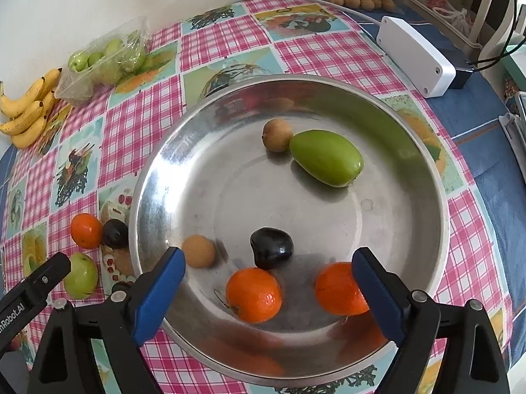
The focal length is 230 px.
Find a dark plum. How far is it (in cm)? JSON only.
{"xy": [271, 247], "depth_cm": 14.2}
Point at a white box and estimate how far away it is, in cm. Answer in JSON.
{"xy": [414, 56], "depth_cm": 18.4}
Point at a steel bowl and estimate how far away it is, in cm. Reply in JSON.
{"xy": [408, 229], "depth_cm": 14.7}
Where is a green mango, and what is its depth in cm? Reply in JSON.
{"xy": [326, 157], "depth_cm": 15.1}
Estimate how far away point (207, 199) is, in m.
0.184
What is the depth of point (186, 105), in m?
0.228
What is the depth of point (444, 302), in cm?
12.3
